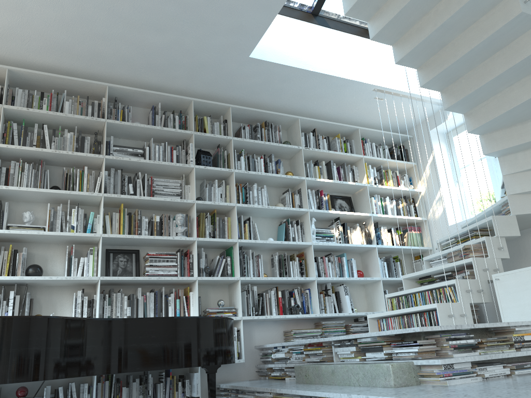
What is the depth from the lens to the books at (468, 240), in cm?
424.0
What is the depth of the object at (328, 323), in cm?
485.5
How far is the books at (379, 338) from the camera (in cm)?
304.3
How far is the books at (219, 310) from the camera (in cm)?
432.9
